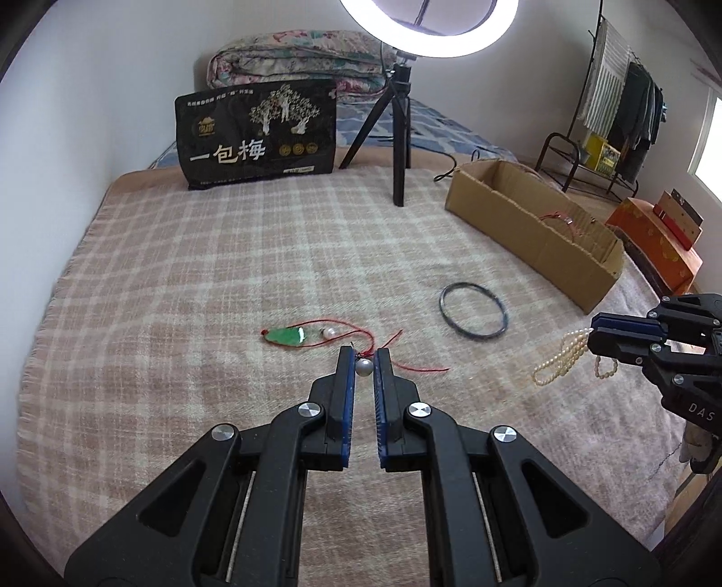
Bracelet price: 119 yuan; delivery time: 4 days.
What's the z-distance of point x=483, y=327 from the camera? Report lengths in meters. Round it. 0.23 m.
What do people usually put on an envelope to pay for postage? A stamp
Given 0.1 m, is point x=383, y=213 nearer the camera than that? No.
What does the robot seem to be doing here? It seems to be picking up or sorting pieces of jewellery on a cloth-covered table.
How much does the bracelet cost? 119 yuan
Which is more close to camera, the single pearl located at x=363, y=367 or point x=448, y=239? The single pearl located at x=363, y=367.
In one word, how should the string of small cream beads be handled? Gently
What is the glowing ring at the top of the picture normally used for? Lighting photos or videos
